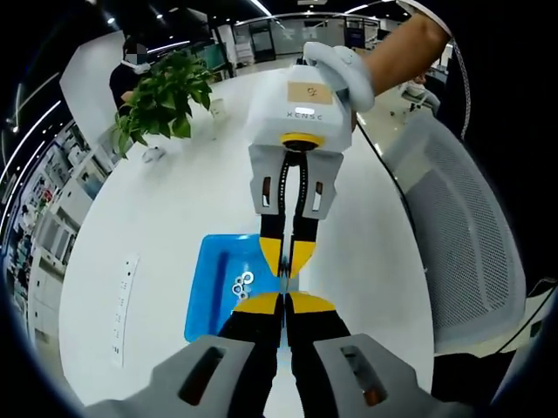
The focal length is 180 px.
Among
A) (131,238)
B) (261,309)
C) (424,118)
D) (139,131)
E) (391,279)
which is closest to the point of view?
(261,309)

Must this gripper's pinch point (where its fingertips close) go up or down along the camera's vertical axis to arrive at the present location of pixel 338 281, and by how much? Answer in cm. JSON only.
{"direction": "down", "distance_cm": 4.8}

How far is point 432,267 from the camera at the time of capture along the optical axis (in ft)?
0.779

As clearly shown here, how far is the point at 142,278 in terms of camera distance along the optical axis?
0.943ft

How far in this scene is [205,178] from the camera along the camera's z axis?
17.30 inches

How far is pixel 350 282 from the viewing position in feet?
0.805

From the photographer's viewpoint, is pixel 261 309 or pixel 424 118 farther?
pixel 424 118

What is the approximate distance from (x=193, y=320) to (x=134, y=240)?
0.304m

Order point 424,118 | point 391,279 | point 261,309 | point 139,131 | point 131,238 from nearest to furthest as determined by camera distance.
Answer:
point 261,309 → point 391,279 → point 424,118 → point 131,238 → point 139,131

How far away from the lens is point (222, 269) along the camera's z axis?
11.14 inches

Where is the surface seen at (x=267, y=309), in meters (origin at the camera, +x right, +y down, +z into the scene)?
(-0.008, 0.053, 0.087)

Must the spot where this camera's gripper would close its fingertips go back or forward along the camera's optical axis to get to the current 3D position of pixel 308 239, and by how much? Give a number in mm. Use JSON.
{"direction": "forward", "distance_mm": 53}

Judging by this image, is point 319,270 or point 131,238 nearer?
point 319,270

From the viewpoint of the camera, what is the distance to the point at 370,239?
28.2 cm

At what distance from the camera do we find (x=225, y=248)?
289 millimetres

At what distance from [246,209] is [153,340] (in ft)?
1.073

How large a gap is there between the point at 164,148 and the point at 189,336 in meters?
0.709

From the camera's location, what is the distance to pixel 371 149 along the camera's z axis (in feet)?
1.370

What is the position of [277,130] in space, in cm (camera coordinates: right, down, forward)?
(-0.3, -4.4, 9.6)

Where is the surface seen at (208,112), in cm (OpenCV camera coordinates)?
(-36.3, -47.7, 76.2)

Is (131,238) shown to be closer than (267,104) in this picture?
No

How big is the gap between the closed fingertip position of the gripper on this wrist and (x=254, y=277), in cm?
16.8

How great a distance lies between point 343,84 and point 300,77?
0.027 m

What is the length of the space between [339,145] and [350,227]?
8.59 inches

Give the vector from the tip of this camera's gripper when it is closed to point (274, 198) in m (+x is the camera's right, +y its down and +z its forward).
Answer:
(-0.011, -0.069, 0.048)

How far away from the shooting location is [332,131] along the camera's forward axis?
0.092m

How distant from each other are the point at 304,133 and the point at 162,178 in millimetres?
552
